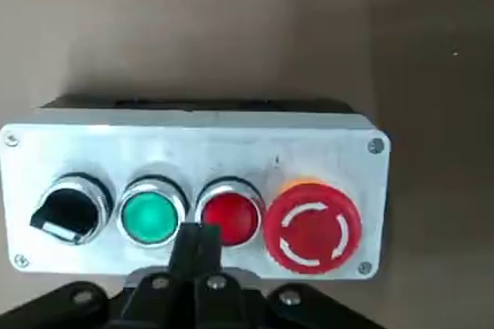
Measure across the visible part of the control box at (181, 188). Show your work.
True size ≈ 16.7 cm
Edge pixels: (3, 186), (385, 191)
Size in pixels = √((385 − 3)² + (191 − 186)²) = 382 px
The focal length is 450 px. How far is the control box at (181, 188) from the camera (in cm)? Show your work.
Depth = focal length × true size ÷ size in pixels = 450 × 16.7 ÷ 382 = 19.7 cm
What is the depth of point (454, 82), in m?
0.250
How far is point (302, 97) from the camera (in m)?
0.252
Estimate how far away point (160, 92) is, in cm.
25.3
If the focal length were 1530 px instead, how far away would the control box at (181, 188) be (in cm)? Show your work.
Depth = focal length × true size ÷ size in pixels = 1530 × 16.7 ÷ 382 = 66.9 cm
